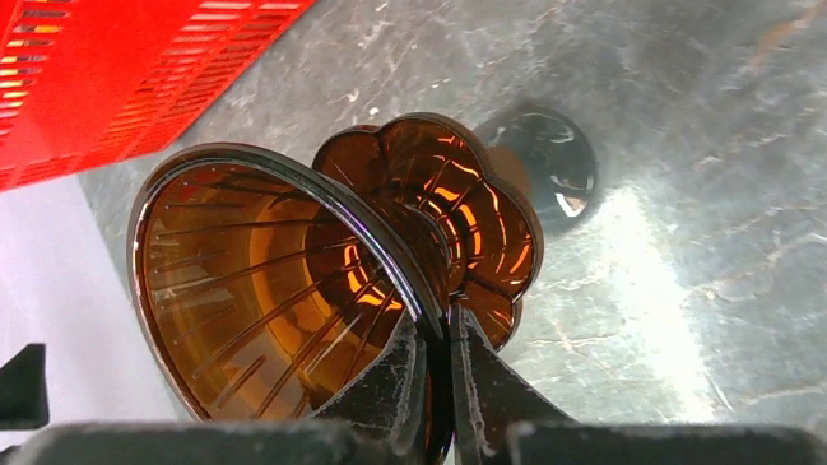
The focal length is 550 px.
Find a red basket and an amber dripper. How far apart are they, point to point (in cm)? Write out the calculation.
Red basket: pixel (79, 46), depth ≈ 33.3 cm
Amber dripper: pixel (289, 254), depth ≈ 18.7 cm
Difference across the image ≈ 21.4 cm
Depth difference = 33.3 - 18.7 = 14.6 cm
Total distance = √(difference across the image² + depth difference²) = √(21.4² + 14.6²) = 25.9 cm
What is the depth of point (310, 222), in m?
0.184
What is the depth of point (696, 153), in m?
0.305
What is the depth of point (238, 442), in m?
0.034
